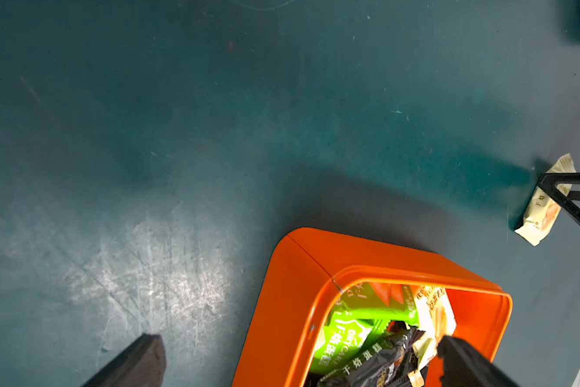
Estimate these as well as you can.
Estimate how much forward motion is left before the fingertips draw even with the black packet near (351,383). about 45mm
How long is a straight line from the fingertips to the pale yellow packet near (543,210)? about 323mm
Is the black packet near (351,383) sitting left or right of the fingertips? right
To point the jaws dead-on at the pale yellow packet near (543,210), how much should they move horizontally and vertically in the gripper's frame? right 248mm / down 66mm
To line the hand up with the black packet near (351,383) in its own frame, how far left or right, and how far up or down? right 29mm / down 87mm
